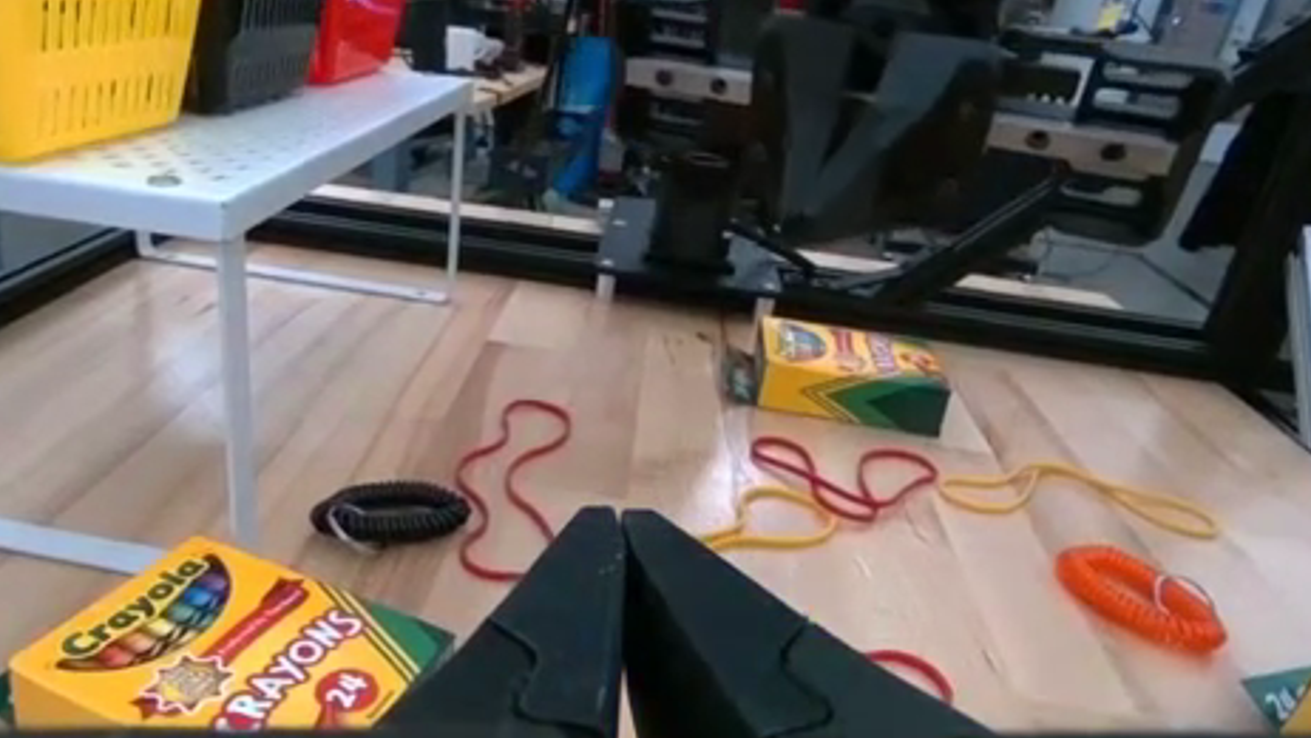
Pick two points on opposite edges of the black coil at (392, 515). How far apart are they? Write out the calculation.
Real size ≈ 5.9 cm
Edges: (310, 515), (466, 515)
Size in pixels = 466 − 310 = 156 px
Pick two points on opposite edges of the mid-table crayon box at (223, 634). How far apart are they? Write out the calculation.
Real size ≈ 10.9 cm
Edges: (49, 634), (446, 634)
Size in pixels = 446 − 49 = 397 px
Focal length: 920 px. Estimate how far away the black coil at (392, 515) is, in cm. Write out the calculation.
Depth = focal length × real size ÷ size in pixels = 920 × 5.9 ÷ 156 = 34.8 cm
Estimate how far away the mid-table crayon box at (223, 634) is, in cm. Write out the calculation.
Depth = focal length × real size ÷ size in pixels = 920 × 10.9 ÷ 397 = 25.3 cm
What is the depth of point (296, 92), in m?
0.428
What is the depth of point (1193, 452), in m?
0.497
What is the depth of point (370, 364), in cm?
49.2
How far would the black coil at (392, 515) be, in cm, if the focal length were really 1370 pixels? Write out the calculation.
Depth = focal length × real size ÷ size in pixels = 1370 × 5.9 ÷ 156 = 51.8 cm
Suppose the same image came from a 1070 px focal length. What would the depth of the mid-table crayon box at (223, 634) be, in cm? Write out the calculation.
Depth = focal length × real size ÷ size in pixels = 1070 × 10.9 ÷ 397 = 29.4 cm
